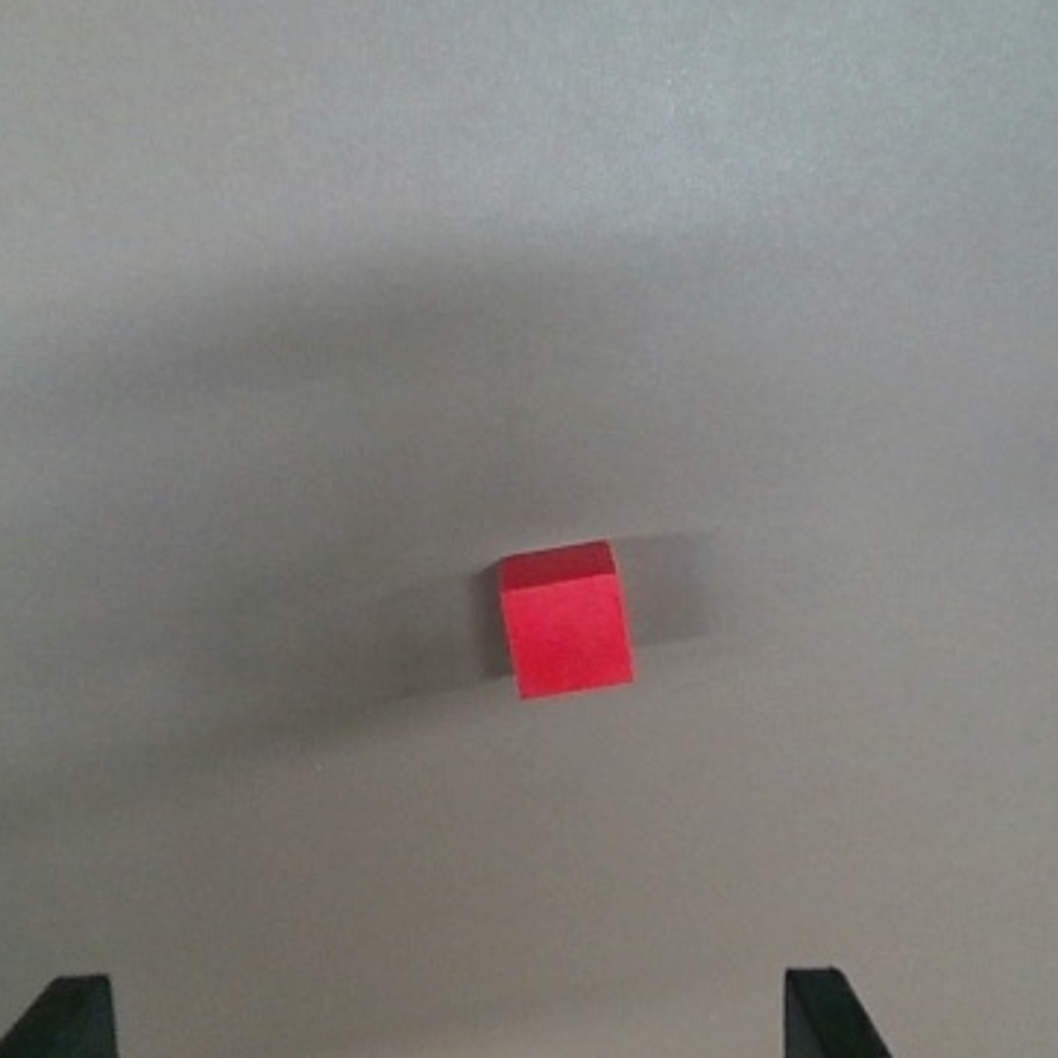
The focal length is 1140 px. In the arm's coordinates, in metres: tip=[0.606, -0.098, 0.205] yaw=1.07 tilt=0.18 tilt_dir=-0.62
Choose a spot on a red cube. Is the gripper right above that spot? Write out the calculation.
Red cube: pixel (558, 622)
Where the gripper would land: (497, 602)
Gap right in the picture ≈ 0.018 m
Gap up in the picture ≈ -0.005 m
Picture right, in the arm's axes = (cos(yaw), sin(yaw)) = (cos(1.07), sin(1.07)) = (0.480, 0.877)
Picture up, in the arm's axes = (-sin(yaw), cos(yaw)) = (-0.877, 0.480)
Move = gap right × picture right + gap up × picture up = 0.018 × (0.480, 0.877) + (-0.005) × (-0.877, 0.480) = (0.013, 0.013) m
New position = tip + move = (0.606, -0.098) + (0.013, 0.013) = (0.619, -0.085) m
Length of the move = √(0.013² + 0.013²) = 0.018 m
Lined up (within 0.02 m)? 0.018 < 0.02, so yes
